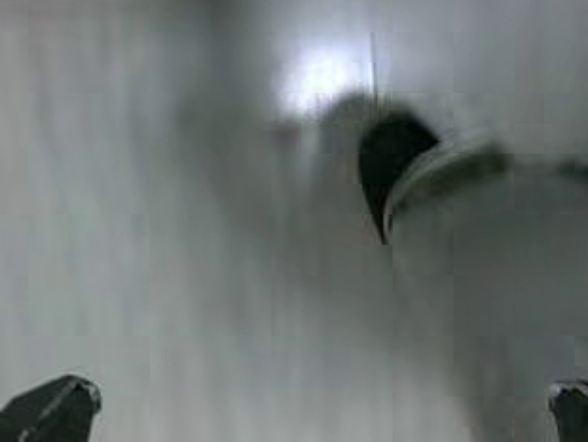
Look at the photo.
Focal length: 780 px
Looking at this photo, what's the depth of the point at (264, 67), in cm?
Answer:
60.9 cm
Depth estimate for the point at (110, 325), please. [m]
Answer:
0.661 m
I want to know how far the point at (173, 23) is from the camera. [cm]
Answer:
60.6 cm
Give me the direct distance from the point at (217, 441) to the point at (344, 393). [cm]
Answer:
12.2 cm
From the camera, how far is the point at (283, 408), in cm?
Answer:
66.0 cm
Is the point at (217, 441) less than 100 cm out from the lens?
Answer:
yes
